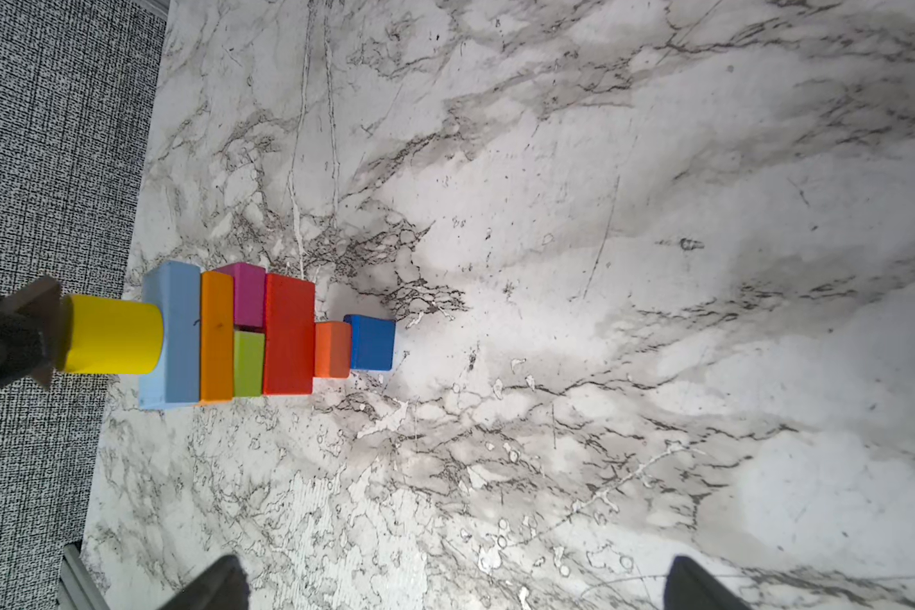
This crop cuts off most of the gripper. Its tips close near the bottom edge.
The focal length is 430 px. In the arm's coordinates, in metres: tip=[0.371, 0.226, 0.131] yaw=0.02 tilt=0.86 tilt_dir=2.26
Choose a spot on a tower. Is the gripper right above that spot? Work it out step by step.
Tower: pixel (231, 333)
Spot straight below the gripper: (607, 499)
Gap right in the image ≈ -0.148 m
Gap up in the image ≈ 0.071 m
Image right, in the arm's axes = (cos(yaw), sin(yaw)) = (cos(0.02), sin(0.02)) = (1.000, 0.020)
Image up, in the arm's axes = (-sin(yaw), cos(yaw)) = (-0.020, 1.000)
Move = gap right * image right + gap up * image up = -0.148 * (1.000, 0.020) + 0.071 * (-0.020, 1.000) = (-0.149, 0.068) m
Goal = tip + move = (0.371, 0.226) + (-0.149, 0.068) = (0.222, 0.294) m
Length of the move = sqrt((-0.149)^2 + 0.068^2) = 0.164 m
Lined up (within 0.02 m)? 0.164 >= 0.02, so no
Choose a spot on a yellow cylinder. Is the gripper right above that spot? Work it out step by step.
Yellow cylinder: pixel (113, 335)
Spot straight below the gripper: (607, 499)
Gap right in the image ≈ -0.150 m
Gap up in the image ≈ 0.064 m
Image right, in the arm's axes = (cos(yaw), sin(yaw)) = (cos(0.02), sin(0.02)) = (1.000, 0.020)
Image up, in the arm's axes = (-sin(yaw), cos(yaw)) = (-0.020, 1.000)
Move = gap right * image right + gap up * image up = -0.150 * (1.000, 0.020) + 0.064 * (-0.020, 1.000) = (-0.151, 0.061) m
Goal = tip + move = (0.371, 0.226) + (-0.151, 0.061) = (0.220, 0.287) m
Length of the move = sqrt((-0.151)^2 + 0.061^2) = 0.163 m
Lined up (within 0.02 m)? 0.163 >= 0.02, so no
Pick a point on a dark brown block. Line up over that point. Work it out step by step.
Dark brown block: pixel (49, 330)
Spot straight below the gripper: (607, 499)
Gap right in the image ≈ -0.150 m
Gap up in the image ≈ 0.062 m
Image right, in the arm's axes = (cos(yaw), sin(yaw)) = (cos(0.02), sin(0.02)) = (1.000, 0.020)
Image up, in the arm's axes = (-sin(yaw), cos(yaw)) = (-0.020, 1.000)
Move = gap right * image right + gap up * image up = -0.150 * (1.000, 0.020) + 0.062 * (-0.020, 1.000) = (-0.151, 0.059) m
Goal = tip + move = (0.371, 0.226) + (-0.151, 0.059) = (0.220, 0.285) m
Length of the move = sqrt((-0.151)^2 + 0.059^2) = 0.162 m
Already lined up (within 0.02 m)? 0.162 >= 0.02, so no
